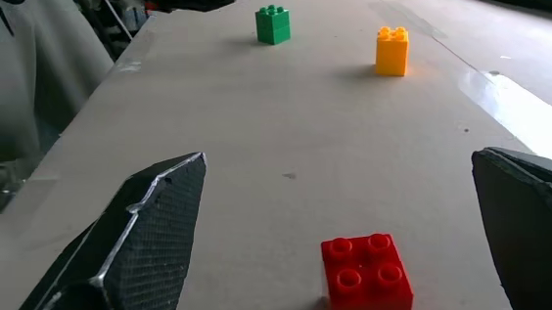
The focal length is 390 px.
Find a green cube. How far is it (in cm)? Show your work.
Position in the image: (272, 29)
Edge pixels: (271, 5), (274, 44)
Size in pixels = √((274 - 271)² + (44 - 5)²) = 39 px
Actual size ≈ 4.7 cm
Depth = focal length · actual size / size in pixels = 390 · 4.7 / 39 = 47.0 cm
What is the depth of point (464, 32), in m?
0.470
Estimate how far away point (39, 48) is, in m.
0.678
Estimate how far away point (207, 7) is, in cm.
40.1
